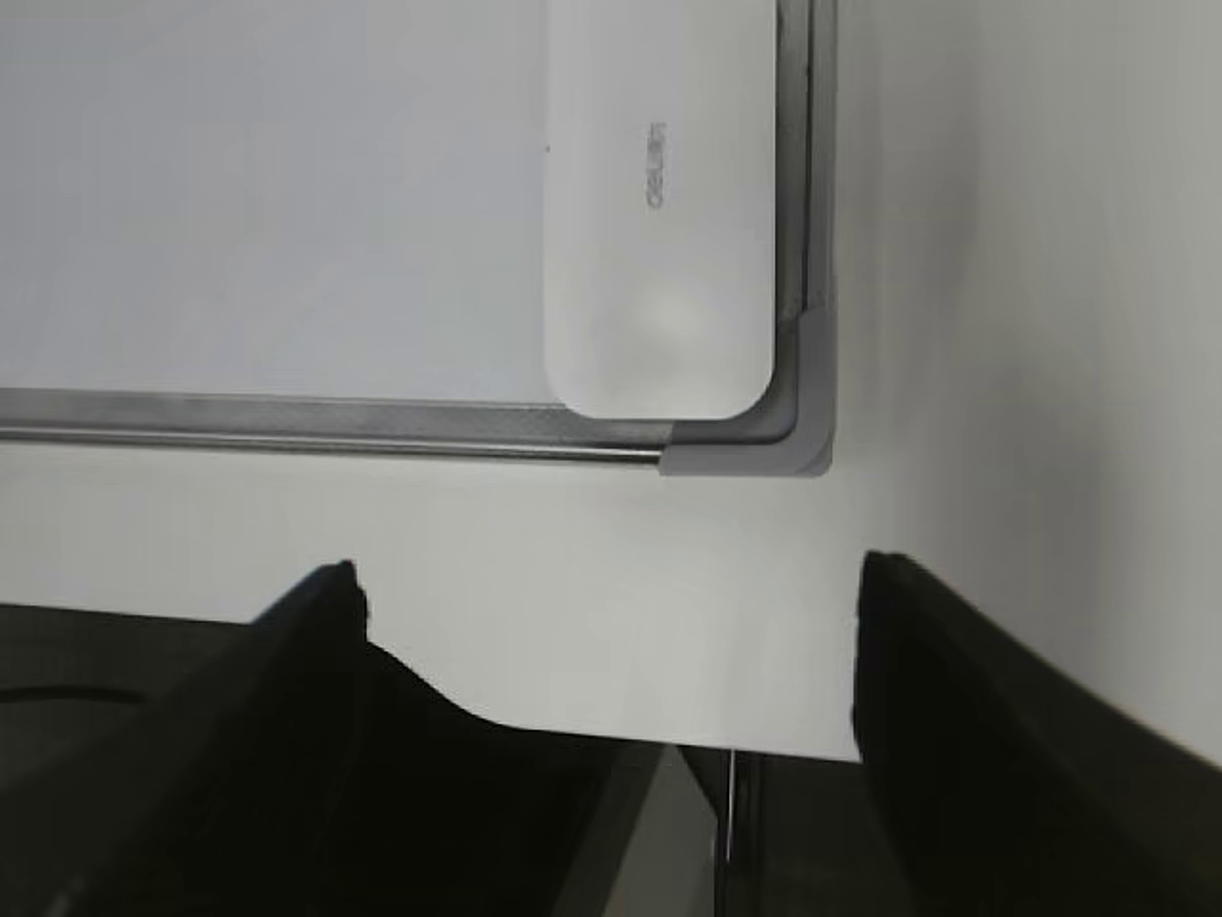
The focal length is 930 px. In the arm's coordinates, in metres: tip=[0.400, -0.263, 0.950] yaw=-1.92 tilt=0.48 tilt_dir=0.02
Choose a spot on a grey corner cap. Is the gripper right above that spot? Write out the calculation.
Grey corner cap: at (802, 409)
Where the gripper would land: (698, 512)
Gap right in the picture ≈ 0.032 m
Gap up in the picture ≈ 0.032 m
Picture right, in the arm's axes = (cos(yaw), sin(yaw)) = (cos(-1.92), sin(-1.92)) = (-0.342, -0.940)
Picture up, in the arm's axes = (-sin(yaw), cos(yaw)) = (0.940, -0.342)
Move = gap right * picture right + gap up * picture up = 0.032 * (-0.342, -0.940) + 0.032 * (0.940, -0.342) = (0.019, -0.041) m
New position = tip + move = (0.400, -0.263) + (0.019, -0.041) = (0.419, -0.304) m
Length of the move = sqrt(0.019^2 + (-0.041)^2) = 0.045 m
Lined up (within 0.02 m)? 0.045 >= 0.02, so no
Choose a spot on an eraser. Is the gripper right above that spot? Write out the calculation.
Eraser: at (659, 213)
Where the gripper would land: (698, 512)
Gap right in the picture ≈ -0.009 m
Gap up in the picture ≈ 0.089 m
Picture right, in the arm's axes = (cos(yaw), sin(yaw)) = (cos(-1.92), sin(-1.92)) = (-0.342, -0.940)
Picture up, in the arm's axes = (-sin(yaw), cos(yaw)) = (0.940, -0.342)
Move = gap right * picture right + gap up * picture up = -0.009 * (-0.342, -0.940) + 0.089 * (0.940, -0.342) = (0.087, -0.022) m
New position = tip + move = (0.400, -0.263) + (0.087, -0.022) = (0.487, -0.285) m
Length of the move = sqrt(0.087^2 + (-0.022)^2) = 0.090 m
Lined up (within 0.02 m)? 0.090 >= 0.02, so no
